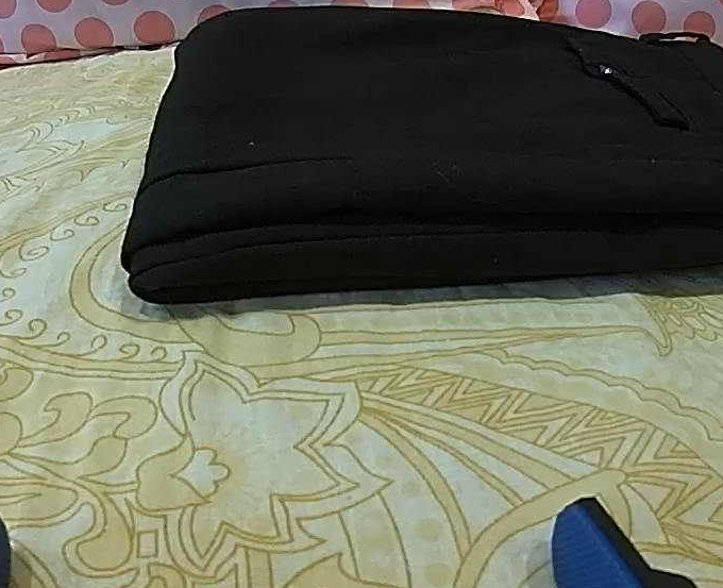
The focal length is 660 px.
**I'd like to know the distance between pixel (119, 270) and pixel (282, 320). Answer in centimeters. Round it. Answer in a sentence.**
Pixel (119, 270) and pixel (282, 320) sit about 5 cm from each other.

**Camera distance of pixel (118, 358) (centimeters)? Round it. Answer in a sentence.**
The distance between the lens and pixel (118, 358) is 15 cm.

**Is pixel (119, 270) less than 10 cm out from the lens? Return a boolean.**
false

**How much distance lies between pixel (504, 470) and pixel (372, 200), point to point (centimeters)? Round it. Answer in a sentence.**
Pixel (504, 470) and pixel (372, 200) are 8 cm apart.

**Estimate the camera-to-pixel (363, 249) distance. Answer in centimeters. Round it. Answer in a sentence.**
Relative to the camera, pixel (363, 249) sits at a depth of 17 cm.

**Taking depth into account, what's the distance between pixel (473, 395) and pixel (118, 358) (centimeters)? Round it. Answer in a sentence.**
distance from pixel (473, 395) to pixel (118, 358) is roughly 9 cm

